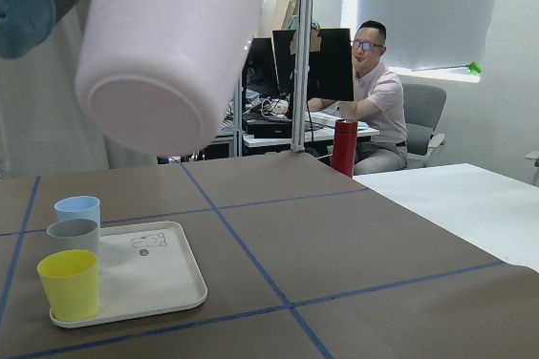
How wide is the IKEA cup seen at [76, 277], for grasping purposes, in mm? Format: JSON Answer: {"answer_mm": 69}
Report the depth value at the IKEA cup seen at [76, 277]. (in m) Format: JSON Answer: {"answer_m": 0.561}
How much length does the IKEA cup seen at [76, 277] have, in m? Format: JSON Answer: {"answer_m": 0.097}
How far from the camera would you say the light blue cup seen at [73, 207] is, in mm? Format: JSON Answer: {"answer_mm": 800}
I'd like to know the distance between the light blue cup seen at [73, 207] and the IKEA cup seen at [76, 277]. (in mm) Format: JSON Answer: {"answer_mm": 275}
